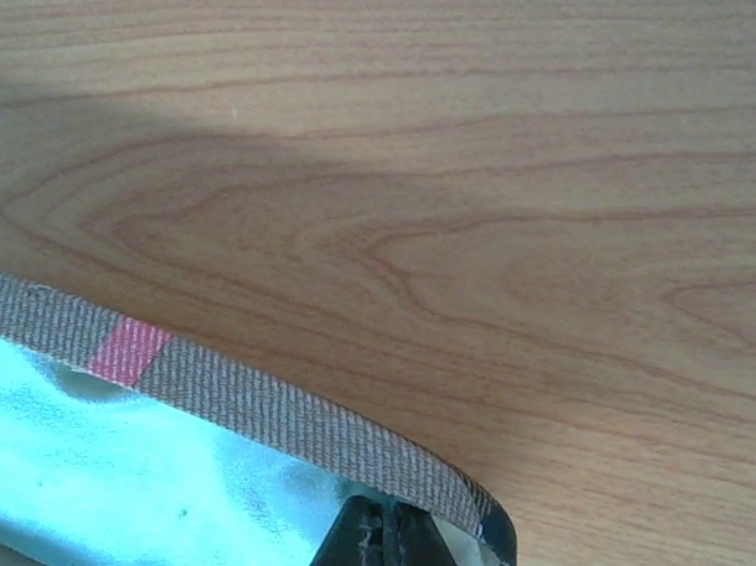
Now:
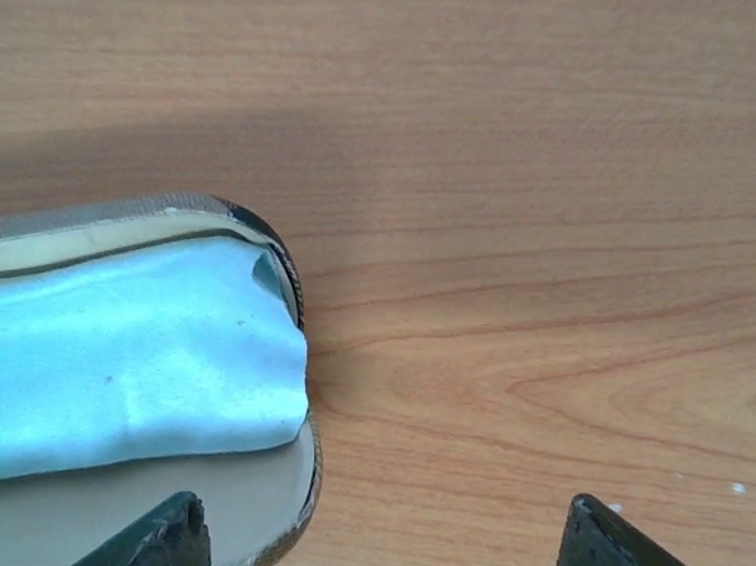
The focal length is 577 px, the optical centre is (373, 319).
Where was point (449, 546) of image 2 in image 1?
[564, 491]
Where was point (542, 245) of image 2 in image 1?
[735, 99]
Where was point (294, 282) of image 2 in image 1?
moved
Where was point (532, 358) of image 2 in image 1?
[702, 257]
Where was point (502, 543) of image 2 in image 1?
[634, 494]
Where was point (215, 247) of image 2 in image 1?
moved
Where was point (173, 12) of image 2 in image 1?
out of view
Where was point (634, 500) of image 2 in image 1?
out of view
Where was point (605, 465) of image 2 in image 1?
out of view
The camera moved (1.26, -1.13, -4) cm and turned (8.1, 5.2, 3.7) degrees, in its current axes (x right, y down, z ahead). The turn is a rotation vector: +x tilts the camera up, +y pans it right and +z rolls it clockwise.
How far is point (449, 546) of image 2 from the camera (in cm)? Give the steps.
Same point in image 1: (564, 491)
Lens distortion: small
Corrected for the turn = (564, 491) rotated by (-8.1, -5.2, -3.7) degrees = (529, 567)
Disparity in x = 529 - 449 = 80 px
Pixels from centre = 529 - 373 = 156 px
Depth = (focal length · move right - pixels from centre · move ahead) / disparity = (577 · 1.26 - 156 · (-4)) / 80 = (727.02 - (-624)) / 80 = 1351.02 / 80 = 16.9 cm
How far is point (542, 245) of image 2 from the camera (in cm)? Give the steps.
Same point in image 1: (735, 99)
Lens distortion: small
Corrected for the turn = (735, 99) rotated by (-8.1, -5.2, -3.7) degrees = (641, 177)
Disparity in x = 641 - 542 = 99 px
Pixels from centre = 641 - 373 = 268 px
Depth = (focal length · move right - pixels from centre · move ahead) / disparity = (577 · 1.26 - 268 · (-4)) / 99 = (727.02 - (-1072)) / 99 = 1799.02 / 99 = 18.2 cm
